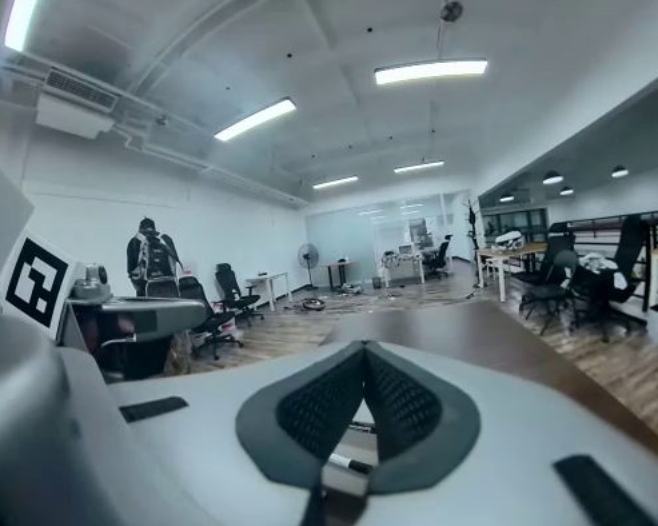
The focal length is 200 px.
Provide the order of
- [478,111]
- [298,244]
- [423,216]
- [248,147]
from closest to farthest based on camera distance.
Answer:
[478,111]
[248,147]
[423,216]
[298,244]

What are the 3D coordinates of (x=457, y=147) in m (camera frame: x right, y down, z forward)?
(3.283, -3.041, 4.085)

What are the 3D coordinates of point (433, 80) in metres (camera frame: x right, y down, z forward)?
(1.471, -2.775, 2.075)

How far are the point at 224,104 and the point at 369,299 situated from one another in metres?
4.194

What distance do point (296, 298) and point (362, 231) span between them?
8.064 feet

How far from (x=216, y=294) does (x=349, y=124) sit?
4.015 m

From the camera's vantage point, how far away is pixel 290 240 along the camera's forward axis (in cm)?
559.2

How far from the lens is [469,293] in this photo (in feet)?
9.778

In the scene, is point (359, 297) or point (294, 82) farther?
point (359, 297)

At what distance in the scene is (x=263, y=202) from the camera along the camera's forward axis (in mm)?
4755

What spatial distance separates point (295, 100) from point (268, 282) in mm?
3393

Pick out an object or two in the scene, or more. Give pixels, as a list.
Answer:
- marker (350, 463)

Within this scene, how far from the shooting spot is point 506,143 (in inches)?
92.96

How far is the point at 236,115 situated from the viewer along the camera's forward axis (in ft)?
9.049

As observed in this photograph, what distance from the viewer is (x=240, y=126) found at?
206.9 cm

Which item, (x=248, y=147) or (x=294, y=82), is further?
(x=248, y=147)

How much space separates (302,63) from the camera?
1.899m

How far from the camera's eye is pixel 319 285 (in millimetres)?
6011
